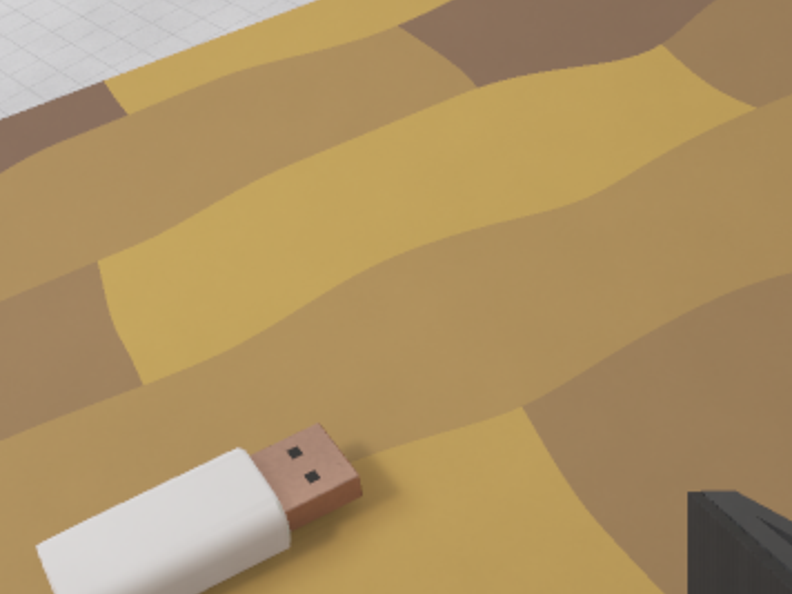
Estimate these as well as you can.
[INFO] TCP approach distance the USB stick seen at (194, 530): 37 millimetres.
[INFO] the USB stick seen at (194, 530) side-to-side offset from the gripper axis: Left: 7 millimetres.
